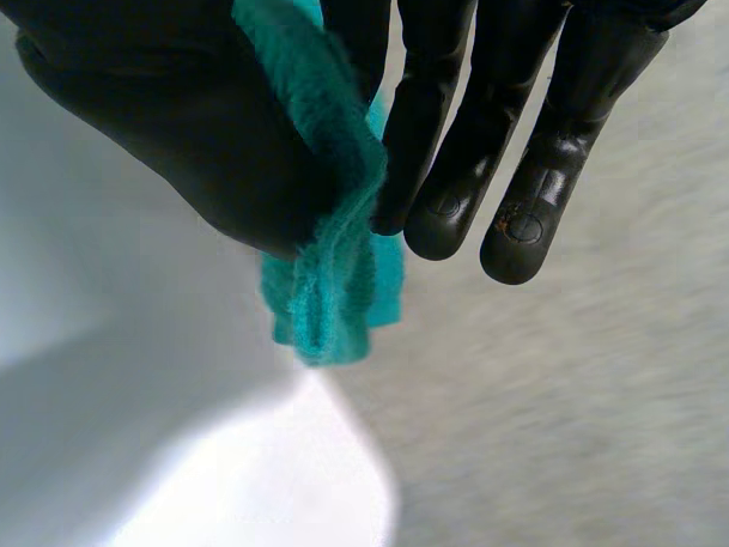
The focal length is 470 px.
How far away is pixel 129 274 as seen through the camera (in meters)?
0.476

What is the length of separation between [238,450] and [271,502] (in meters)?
0.067

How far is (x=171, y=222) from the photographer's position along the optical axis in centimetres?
57.9

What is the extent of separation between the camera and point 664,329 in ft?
1.896

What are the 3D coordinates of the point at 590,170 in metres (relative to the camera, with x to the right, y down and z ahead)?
(0.269, -0.122, 0.556)

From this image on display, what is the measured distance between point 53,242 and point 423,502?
0.568 meters

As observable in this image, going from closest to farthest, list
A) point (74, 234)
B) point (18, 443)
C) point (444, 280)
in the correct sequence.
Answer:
point (18, 443), point (74, 234), point (444, 280)

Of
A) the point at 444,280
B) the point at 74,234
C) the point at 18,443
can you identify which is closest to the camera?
the point at 18,443

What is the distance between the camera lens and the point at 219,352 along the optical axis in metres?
0.548

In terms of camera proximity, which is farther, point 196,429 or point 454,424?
point 454,424

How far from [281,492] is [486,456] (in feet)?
0.935

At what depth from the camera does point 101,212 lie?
1.579 feet

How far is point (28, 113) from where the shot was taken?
461 millimetres

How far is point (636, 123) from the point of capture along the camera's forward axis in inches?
21.25

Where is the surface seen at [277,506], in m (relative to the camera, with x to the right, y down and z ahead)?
(-0.094, 0.253, 0.510)

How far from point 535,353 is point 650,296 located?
153mm

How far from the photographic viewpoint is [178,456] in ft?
1.384

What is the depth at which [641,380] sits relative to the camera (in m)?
0.593

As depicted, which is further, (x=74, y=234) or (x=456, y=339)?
(x=456, y=339)

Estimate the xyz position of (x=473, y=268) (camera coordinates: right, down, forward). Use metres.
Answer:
(0.139, -0.006, 0.603)

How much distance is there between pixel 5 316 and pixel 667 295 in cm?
66.9

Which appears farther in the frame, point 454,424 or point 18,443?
point 454,424

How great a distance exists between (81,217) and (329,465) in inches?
16.76
